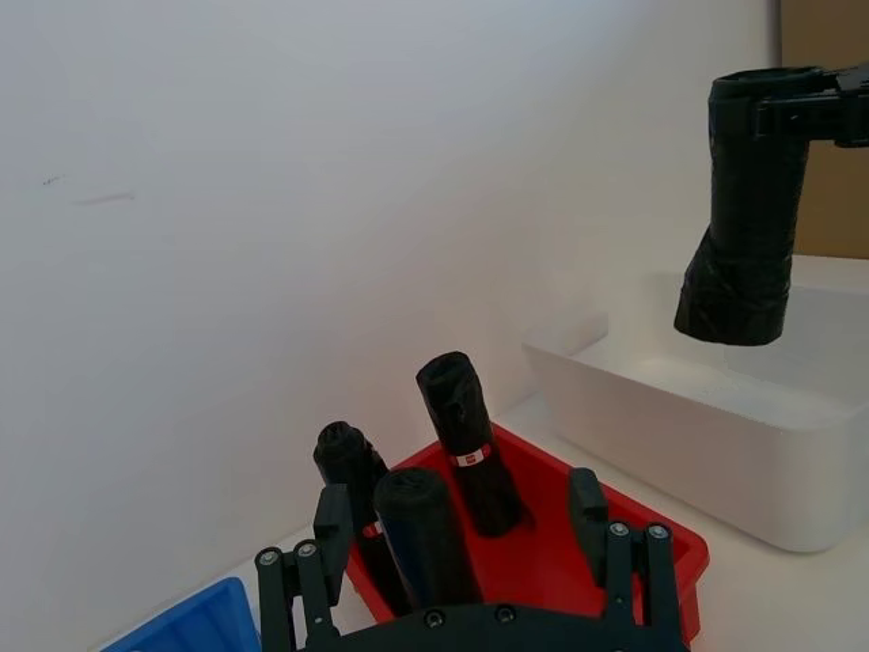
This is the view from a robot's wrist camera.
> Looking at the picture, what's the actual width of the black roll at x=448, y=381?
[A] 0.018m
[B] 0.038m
B
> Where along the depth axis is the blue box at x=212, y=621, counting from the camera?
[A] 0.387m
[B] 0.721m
A
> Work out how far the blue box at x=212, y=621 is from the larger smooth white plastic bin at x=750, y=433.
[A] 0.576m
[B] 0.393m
B
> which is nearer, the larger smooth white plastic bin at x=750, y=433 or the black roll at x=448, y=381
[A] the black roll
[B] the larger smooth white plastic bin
B
